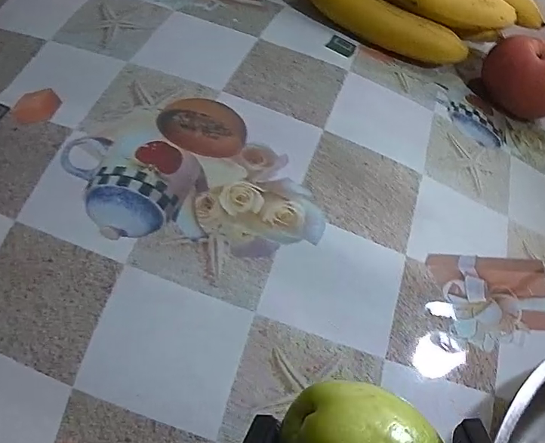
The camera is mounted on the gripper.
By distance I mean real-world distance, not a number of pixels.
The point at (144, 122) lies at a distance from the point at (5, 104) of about 3.7 in.
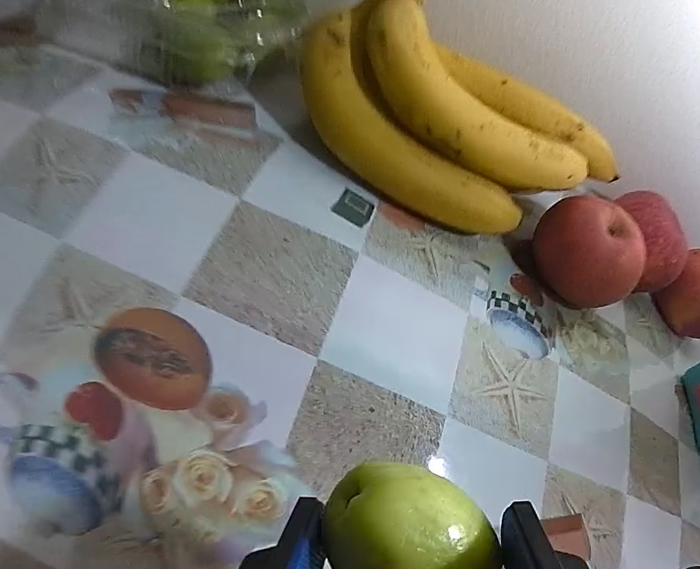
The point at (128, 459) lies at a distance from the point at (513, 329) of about 8.3 in.
